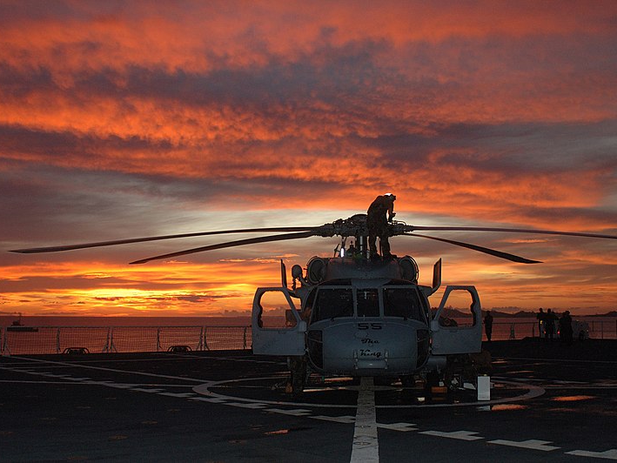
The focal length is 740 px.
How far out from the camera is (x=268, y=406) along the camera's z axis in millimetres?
15598

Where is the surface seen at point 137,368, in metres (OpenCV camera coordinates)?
(-6.34, 5.10, 27.56)

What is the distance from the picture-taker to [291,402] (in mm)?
16527

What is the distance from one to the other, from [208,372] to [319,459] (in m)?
16.8

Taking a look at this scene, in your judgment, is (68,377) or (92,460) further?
(68,377)

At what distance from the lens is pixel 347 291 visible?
59.7 feet

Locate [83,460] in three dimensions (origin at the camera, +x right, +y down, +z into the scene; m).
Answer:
(-2.91, 2.96, 9.55)

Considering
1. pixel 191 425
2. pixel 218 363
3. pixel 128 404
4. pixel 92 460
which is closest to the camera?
pixel 92 460

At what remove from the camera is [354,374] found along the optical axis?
53.5 ft

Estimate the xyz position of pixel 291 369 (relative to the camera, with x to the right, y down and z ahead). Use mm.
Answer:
(-399, 3329, 17933)

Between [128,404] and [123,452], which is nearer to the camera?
[123,452]

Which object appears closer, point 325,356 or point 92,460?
point 92,460

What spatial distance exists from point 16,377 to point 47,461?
15.1 m

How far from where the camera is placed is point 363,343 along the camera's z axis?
53.0 ft

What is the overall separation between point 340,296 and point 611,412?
6.57 m

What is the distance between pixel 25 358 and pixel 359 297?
22645 millimetres

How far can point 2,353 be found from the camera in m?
37.6

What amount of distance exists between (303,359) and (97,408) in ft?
16.3

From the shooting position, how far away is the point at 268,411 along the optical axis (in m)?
14.8

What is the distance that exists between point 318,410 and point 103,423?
4348 mm

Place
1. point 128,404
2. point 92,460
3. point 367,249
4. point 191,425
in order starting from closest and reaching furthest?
1. point 92,460
2. point 191,425
3. point 128,404
4. point 367,249

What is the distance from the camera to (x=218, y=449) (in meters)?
10.4

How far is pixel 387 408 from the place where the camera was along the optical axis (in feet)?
50.3
